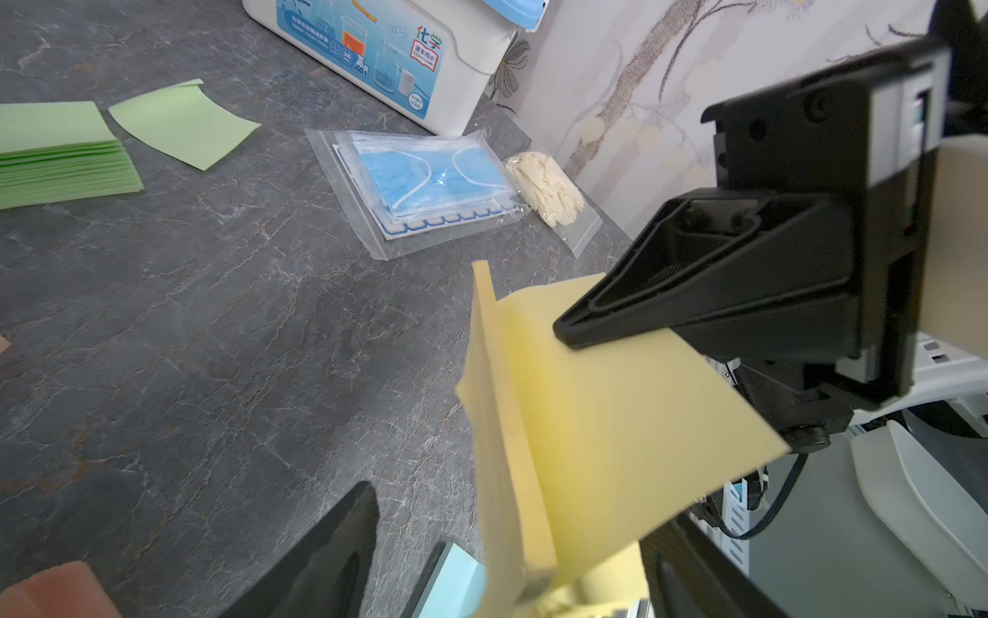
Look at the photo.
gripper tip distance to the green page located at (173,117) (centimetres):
39.7
